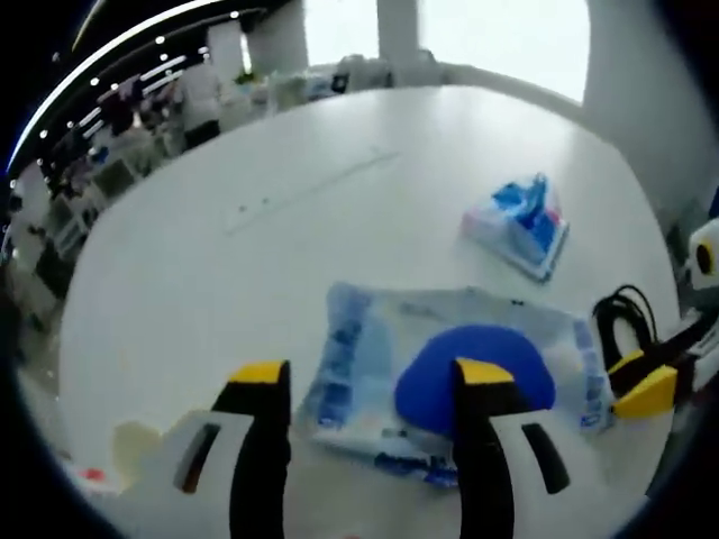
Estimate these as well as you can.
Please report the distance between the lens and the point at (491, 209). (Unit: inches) 8
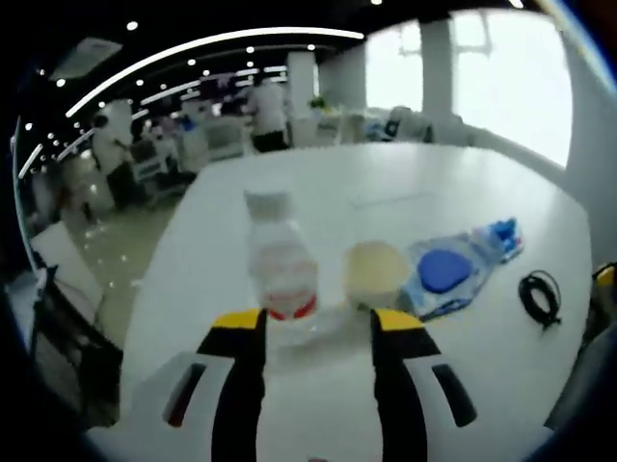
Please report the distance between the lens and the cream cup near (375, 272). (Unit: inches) 7
